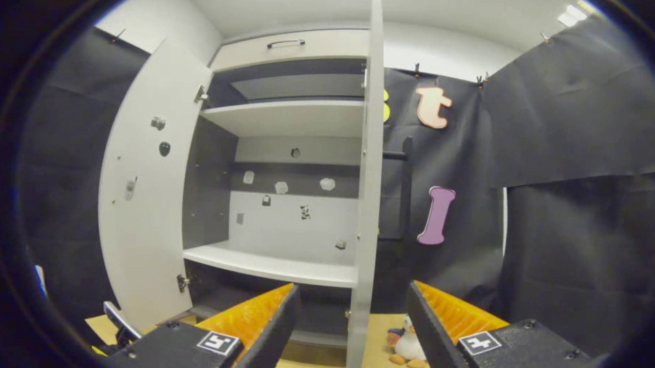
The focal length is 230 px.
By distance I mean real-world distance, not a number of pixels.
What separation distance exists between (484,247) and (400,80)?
3.611 ft

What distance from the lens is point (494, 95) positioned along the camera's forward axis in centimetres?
85.6

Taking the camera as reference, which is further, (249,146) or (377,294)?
(377,294)

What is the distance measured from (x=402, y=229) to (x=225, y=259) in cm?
49.4

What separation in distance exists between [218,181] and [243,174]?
104 millimetres

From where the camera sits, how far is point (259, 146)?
0.751m

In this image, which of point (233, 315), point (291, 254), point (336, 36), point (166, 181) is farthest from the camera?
point (291, 254)

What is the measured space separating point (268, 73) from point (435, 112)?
0.838 meters

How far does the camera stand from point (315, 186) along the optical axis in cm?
70.9

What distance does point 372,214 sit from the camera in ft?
0.642

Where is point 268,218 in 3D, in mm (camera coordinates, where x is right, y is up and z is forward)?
(-200, -127, 723)

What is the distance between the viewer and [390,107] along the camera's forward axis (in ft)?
3.442

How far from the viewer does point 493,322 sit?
6.6 centimetres

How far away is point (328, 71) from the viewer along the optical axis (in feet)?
1.862

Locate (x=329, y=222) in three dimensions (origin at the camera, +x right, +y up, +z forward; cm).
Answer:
(0.7, -13.7, 69.1)

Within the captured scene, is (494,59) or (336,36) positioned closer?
(336,36)

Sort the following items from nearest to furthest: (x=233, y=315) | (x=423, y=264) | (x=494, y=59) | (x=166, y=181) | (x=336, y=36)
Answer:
1. (x=233, y=315)
2. (x=166, y=181)
3. (x=336, y=36)
4. (x=423, y=264)
5. (x=494, y=59)

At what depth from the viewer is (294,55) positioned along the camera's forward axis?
1.686 ft

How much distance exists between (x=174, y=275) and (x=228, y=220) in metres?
0.321

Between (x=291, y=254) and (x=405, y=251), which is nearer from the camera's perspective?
(x=291, y=254)

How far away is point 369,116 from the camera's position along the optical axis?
0.688ft

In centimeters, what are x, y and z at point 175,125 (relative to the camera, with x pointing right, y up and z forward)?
(-37.2, 16.5, 43.9)

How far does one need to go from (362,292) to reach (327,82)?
65.4 cm
